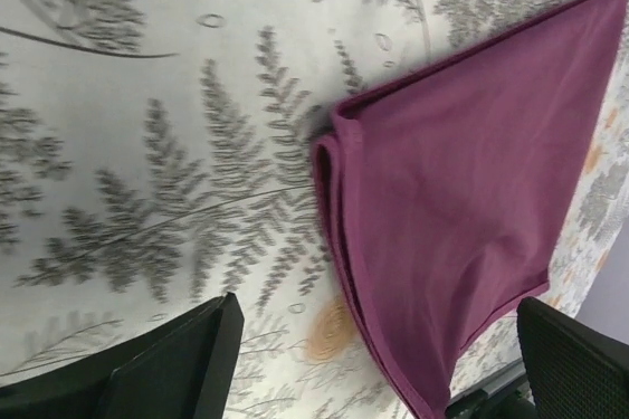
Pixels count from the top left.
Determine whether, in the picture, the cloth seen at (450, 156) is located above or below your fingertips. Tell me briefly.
In the picture, the cloth seen at (450, 156) is above the fingertips.
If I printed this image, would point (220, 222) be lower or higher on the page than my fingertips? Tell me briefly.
In the image, point (220, 222) appears higher than the fingertips.
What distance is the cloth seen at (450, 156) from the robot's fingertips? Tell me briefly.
Roughly 10.6 centimeters.
